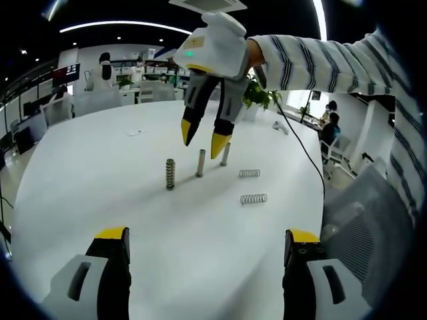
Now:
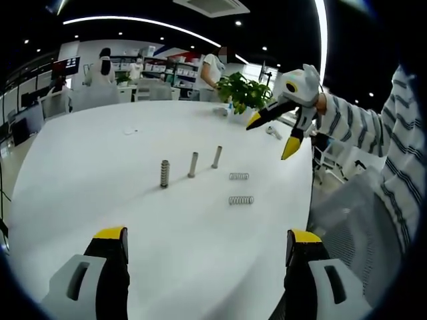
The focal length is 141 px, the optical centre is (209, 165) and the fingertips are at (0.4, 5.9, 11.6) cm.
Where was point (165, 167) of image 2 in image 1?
[171, 167]
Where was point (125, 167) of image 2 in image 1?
[128, 168]
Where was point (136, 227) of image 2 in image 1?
[140, 229]
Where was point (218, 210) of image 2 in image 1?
[227, 210]
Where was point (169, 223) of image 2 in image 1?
[176, 227]
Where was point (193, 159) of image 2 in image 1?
[200, 156]
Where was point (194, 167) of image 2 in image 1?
[202, 165]
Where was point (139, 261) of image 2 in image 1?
[142, 261]
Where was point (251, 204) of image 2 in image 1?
[265, 202]
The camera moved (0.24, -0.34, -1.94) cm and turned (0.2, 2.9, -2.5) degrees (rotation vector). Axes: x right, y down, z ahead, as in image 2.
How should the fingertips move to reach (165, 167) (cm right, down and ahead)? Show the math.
In image 1: (171, 167)
Lens distortion: small
Without the rotation = (171, 167) rotated by (-0.2, -2.9, 2.5) degrees = (163, 166)
Shift in x = 163 - 165 = -2 px, too small to triangulate
Estimated depth ≈ 23.6 cm
Right of the camera ≈ -7.6 cm
Down from the camera ≈ 0.4 cm
From the fingertips = (right, down, depth) - fingertips = (-7.6, 0.4, 23.6) - (0.4, 5.9, 11.6) = (-8.0, -5.5, 12.0) cm
Would closing now pinch that exact spot? no
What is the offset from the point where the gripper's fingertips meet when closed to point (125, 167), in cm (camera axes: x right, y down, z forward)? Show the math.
In image 1: (128, 168)
Lens distortion: too large to triangulate
Estimated depth ≈ 28.4 cm
Right of the camera ≈ -19.5 cm
Down from the camera ≈ 0.4 cm
From the fingertips = (right, down, depth) - fingertips = (-19.5, 0.4, 28.4) - (0.4, 5.9, 11.6) = (-19.9, -5.5, 16.8) cm
Would closing now pinch that exact spot? no
